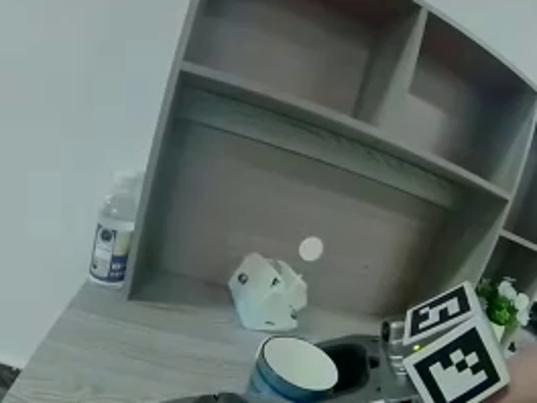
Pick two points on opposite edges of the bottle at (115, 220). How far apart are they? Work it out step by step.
Physical size: about 16.9 cm
Edge pixels: (105, 286), (122, 177)
Size in pixels = sqrt((122 - 105)^2 + (286 - 177)^2) = 110 px
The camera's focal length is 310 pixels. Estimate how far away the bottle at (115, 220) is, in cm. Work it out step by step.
Distance from the camera = focal length * physical size / size in pixels = 310 * 16.9 / 110 = 47.6 cm
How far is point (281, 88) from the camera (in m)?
0.503
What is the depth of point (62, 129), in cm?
50.1
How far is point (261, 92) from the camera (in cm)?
38.1
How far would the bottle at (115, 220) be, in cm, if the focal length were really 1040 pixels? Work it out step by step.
Distance from the camera = focal length * physical size / size in pixels = 1040 * 16.9 / 110 = 159.8 cm
